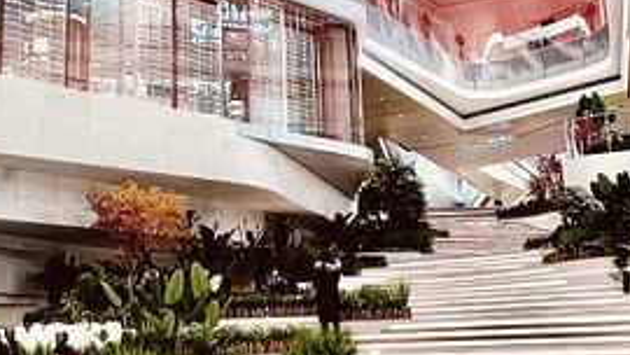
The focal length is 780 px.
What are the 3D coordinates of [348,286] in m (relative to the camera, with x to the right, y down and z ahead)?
(0.58, 1.86, 13.38)

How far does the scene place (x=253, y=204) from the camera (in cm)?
1535

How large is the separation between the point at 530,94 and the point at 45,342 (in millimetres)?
18837

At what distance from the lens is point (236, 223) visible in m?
15.6

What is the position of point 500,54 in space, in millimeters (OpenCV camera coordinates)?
(5711, -3768, 24123)

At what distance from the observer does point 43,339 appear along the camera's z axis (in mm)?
7883

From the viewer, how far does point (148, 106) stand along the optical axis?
12.5 meters

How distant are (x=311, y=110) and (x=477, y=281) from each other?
480 centimetres

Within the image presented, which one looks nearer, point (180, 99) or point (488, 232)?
point (180, 99)

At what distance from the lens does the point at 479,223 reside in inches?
781

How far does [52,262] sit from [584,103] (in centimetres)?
1239

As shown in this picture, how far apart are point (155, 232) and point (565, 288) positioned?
19.6 feet

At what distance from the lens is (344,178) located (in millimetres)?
17486

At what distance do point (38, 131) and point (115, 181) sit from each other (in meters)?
1.98

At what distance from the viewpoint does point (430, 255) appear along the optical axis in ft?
53.4

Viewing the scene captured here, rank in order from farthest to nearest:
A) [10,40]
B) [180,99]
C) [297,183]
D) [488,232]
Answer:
[488,232] → [297,183] → [180,99] → [10,40]

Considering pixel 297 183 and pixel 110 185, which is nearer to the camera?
pixel 110 185

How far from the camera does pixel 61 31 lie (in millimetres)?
11858

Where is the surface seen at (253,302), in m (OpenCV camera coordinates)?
(-0.91, 1.83, 11.45)

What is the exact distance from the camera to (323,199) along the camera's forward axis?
16747mm

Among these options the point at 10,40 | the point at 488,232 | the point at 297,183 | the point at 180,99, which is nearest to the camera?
the point at 10,40

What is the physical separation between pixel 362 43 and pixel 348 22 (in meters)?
1.64

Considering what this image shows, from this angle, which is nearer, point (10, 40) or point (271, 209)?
point (10, 40)
